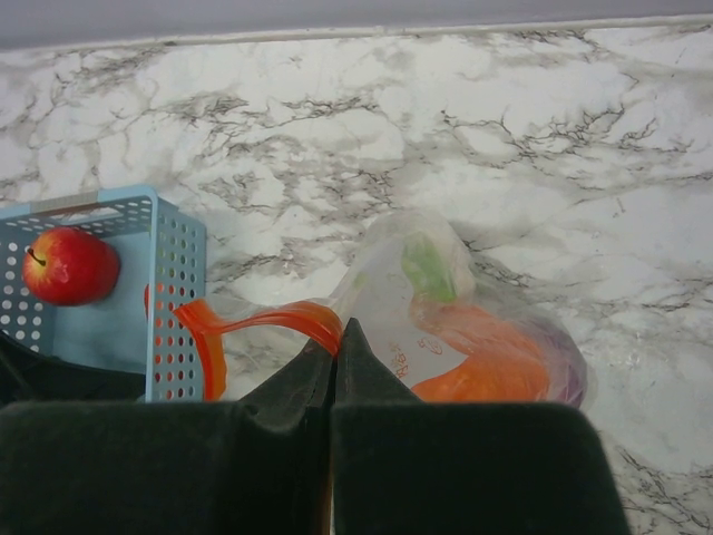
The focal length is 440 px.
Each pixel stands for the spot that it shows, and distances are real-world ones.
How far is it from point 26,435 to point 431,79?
430 millimetres

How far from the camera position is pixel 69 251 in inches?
16.07

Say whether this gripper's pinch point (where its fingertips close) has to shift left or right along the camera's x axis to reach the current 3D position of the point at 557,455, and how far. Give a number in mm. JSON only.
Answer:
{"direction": "right", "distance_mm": 20}

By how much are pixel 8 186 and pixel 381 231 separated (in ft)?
1.60

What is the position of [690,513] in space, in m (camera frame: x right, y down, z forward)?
(0.230, 0.169, 0.301)

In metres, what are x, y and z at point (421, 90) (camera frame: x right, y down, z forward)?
(0.058, -0.168, 0.408)

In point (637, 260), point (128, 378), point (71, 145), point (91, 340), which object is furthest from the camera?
point (71, 145)

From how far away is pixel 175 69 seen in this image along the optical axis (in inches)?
19.52

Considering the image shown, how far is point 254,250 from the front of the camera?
42.9 cm

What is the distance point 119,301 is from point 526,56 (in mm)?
467

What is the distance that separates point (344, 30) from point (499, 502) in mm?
489

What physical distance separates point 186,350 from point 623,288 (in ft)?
1.20

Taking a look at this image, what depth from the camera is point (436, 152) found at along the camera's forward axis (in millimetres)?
394

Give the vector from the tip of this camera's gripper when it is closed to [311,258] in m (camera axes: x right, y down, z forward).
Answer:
(-0.039, -0.031, 0.262)

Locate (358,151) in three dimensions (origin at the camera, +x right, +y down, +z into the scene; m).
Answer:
(-0.001, -0.113, 0.416)

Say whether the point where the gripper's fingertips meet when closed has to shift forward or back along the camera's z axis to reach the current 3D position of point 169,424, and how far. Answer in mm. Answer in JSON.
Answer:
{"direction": "back", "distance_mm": 116}

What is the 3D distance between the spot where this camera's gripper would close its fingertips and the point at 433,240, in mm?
234

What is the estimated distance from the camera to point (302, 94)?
444 millimetres

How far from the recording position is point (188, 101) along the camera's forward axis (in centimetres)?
48.3

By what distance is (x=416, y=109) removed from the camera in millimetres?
407

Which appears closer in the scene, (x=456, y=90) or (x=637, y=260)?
(x=637, y=260)

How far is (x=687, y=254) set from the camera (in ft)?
1.07

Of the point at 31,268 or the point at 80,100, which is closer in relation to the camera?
the point at 31,268

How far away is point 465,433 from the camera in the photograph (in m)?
0.03

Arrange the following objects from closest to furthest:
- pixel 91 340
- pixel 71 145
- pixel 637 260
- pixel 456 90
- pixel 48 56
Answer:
pixel 637 260 → pixel 456 90 → pixel 91 340 → pixel 71 145 → pixel 48 56

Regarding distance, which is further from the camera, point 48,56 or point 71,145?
point 48,56

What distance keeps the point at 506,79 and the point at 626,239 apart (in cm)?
17.2
